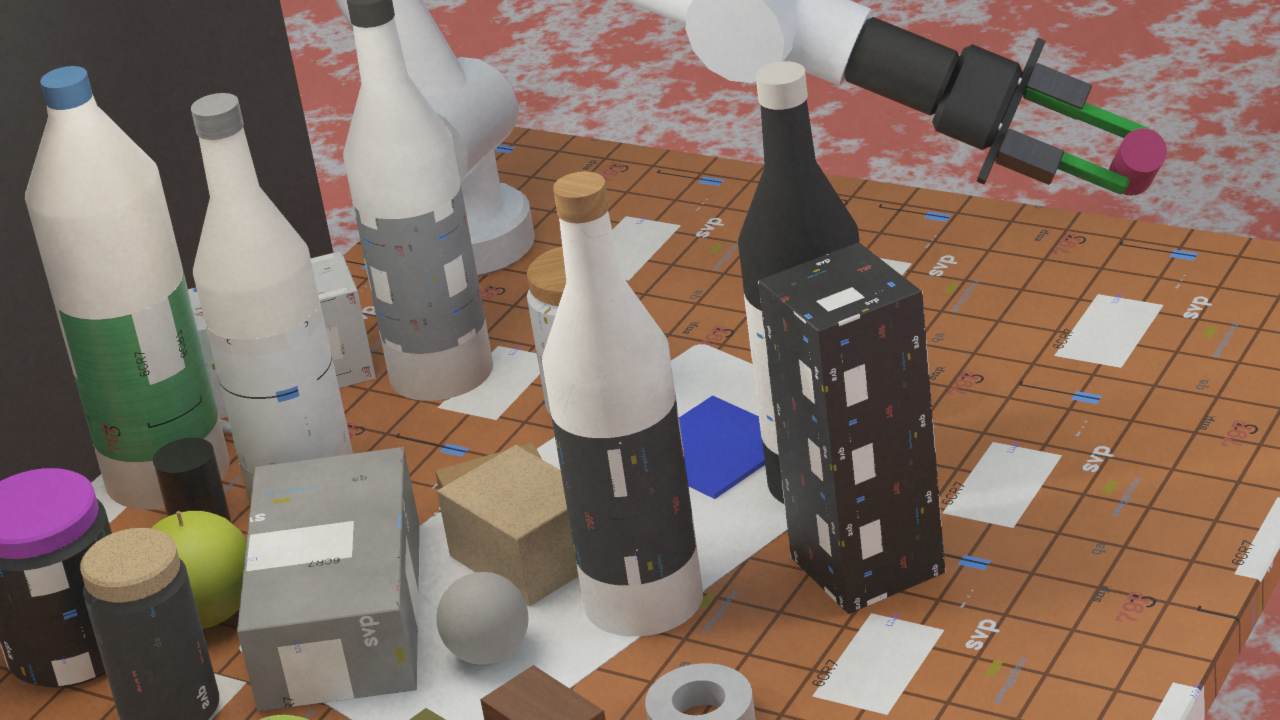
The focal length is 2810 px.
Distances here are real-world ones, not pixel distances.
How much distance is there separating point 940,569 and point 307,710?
40.2cm

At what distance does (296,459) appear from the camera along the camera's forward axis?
186.1 centimetres

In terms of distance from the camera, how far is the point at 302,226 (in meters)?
2.495

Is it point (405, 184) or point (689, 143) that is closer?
point (405, 184)

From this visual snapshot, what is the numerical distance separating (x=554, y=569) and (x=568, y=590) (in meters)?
0.018

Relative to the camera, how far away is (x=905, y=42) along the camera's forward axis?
1857 mm

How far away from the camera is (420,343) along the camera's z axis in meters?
1.974

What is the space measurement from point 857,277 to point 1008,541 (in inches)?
8.80

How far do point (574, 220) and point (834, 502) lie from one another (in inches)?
9.51

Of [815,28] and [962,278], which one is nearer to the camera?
[815,28]

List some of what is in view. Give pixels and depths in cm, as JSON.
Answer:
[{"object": "jar", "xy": [48, 576], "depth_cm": 172.1}]

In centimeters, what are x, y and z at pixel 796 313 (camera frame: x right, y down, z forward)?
(9.2, -2.7, 164.4)

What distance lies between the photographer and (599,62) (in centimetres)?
387.0

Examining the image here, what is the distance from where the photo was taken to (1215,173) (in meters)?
3.409

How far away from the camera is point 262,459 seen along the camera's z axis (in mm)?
1864

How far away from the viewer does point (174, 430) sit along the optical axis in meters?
1.900

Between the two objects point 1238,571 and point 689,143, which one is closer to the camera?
point 1238,571

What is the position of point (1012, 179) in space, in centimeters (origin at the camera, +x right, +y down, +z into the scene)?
(45.9, -22.2, 345.8)
